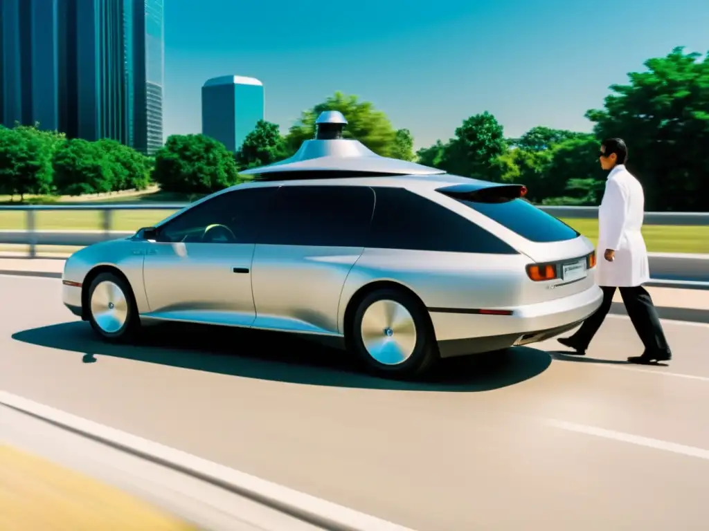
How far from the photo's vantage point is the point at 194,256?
7270 mm

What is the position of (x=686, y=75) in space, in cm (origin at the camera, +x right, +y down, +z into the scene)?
(2439, -1396, 5978)

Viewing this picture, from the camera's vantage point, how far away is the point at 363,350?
6375 millimetres

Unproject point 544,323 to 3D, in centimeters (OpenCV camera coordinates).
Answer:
(138, 42, 591)

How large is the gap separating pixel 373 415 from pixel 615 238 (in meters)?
2.66

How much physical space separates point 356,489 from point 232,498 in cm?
60

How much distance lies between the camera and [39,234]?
18688 mm

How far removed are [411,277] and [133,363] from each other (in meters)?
2.62

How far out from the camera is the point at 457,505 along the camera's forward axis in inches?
147

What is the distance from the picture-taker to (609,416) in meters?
5.27

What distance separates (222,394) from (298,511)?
2.44 meters

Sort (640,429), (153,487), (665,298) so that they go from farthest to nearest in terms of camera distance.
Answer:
(665,298)
(640,429)
(153,487)

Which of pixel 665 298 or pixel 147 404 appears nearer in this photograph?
pixel 147 404

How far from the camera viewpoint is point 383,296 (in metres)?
6.22

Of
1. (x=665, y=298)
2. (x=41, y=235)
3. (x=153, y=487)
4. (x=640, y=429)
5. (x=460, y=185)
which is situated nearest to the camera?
(x=153, y=487)

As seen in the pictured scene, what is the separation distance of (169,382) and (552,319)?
9.70ft

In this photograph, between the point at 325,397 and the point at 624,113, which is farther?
the point at 624,113

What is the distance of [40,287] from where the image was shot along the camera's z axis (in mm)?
12750

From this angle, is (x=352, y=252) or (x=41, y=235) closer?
(x=352, y=252)

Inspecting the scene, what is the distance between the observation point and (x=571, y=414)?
5336mm

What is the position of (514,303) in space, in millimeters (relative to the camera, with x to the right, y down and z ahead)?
(1150, 276, 5840)

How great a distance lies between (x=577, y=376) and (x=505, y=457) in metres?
2.21

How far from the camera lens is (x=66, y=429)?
194 inches
